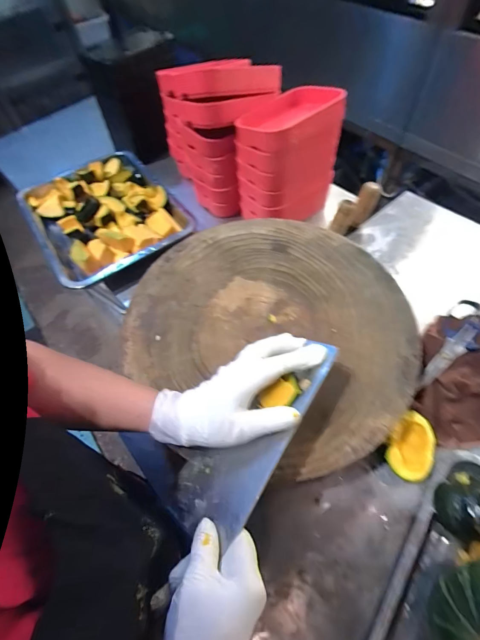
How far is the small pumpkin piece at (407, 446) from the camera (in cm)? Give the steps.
Edge pixels: (410, 410), (410, 482)
Real span: about 9.8 cm
Span in pixels = 482 - 410 = 72 px
Focal length: about 340 px
Distance = focal length * real span / span in pixels = 340 * 9.8 / 72 = 46.3 cm
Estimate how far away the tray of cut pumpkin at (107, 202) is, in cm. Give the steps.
Edge pixels: (52, 269), (180, 204)
Real span: about 31.1 cm
Span in pixels = sqrt((180 - 52)^2 + (269 - 204)^2) = 144 px
Distance = focal length * real span / span in pixels = 340 * 31.1 / 144 = 73.4 cm
